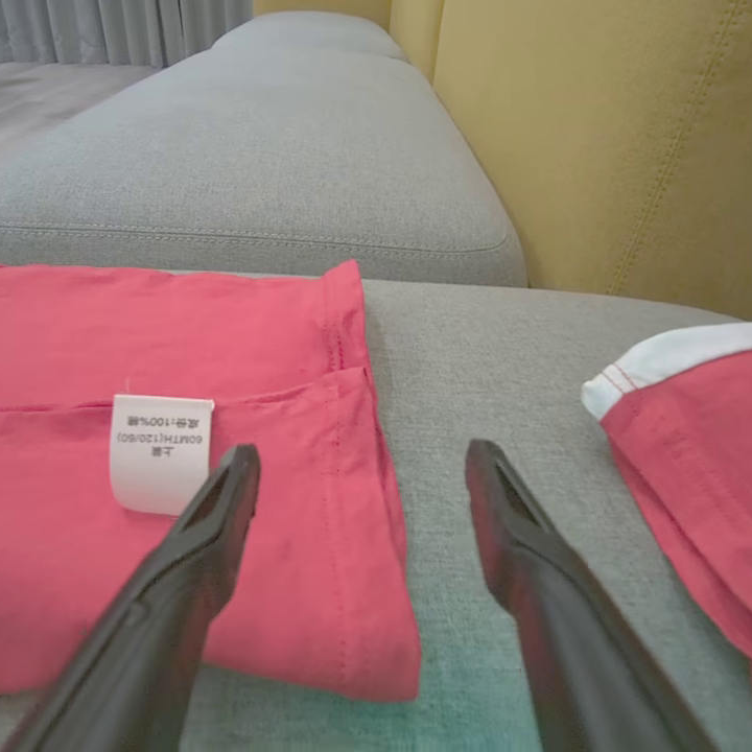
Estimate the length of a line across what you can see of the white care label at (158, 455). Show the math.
True size ≈ 3.2 cm
Edge pixels: (154, 512), (164, 397)
Size in pixels = √((164 - 154)² + (512 - 397)²) = 115 px
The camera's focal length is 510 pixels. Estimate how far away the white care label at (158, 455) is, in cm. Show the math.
Distance from the camera = focal length · true size / size in pixels = 510 · 3.2 / 115 = 14.2 cm
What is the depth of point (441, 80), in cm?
111.7
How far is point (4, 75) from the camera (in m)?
2.594
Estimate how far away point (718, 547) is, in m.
0.143
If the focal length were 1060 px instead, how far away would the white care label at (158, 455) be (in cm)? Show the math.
Distance from the camera = focal length · true size / size in pixels = 1060 · 3.2 / 115 = 29.5 cm
